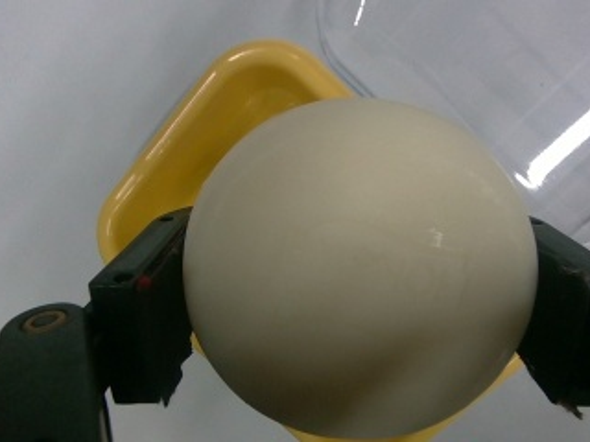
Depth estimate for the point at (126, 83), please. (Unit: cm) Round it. 16 centimetres
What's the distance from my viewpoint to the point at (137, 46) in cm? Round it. 15 centimetres
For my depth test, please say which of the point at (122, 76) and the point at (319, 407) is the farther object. the point at (122, 76)
